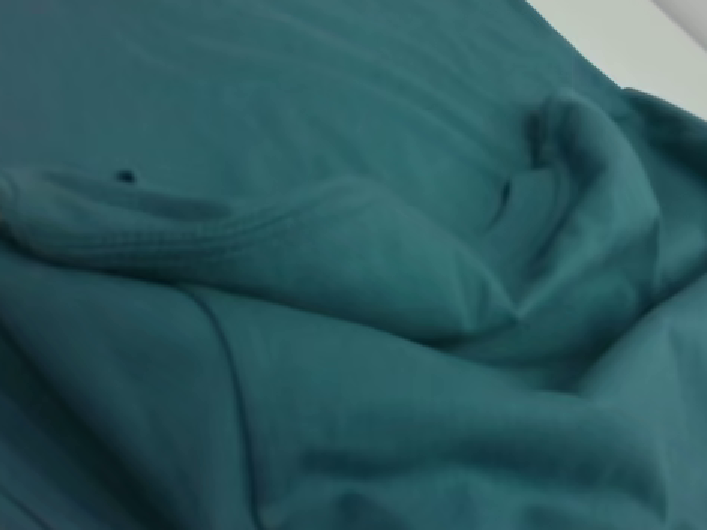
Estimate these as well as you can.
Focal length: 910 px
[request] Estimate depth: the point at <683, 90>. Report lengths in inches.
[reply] approx. 27.7 in
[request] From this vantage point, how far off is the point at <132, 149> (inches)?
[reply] approx. 12.0 in
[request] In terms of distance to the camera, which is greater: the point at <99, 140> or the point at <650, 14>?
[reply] the point at <650, 14>
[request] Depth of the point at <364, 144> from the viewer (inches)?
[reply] approx. 15.1 in
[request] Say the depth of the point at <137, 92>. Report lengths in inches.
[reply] approx. 12.9 in
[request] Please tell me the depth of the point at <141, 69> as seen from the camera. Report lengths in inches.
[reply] approx. 13.3 in
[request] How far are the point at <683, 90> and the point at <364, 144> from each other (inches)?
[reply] approx. 16.3 in
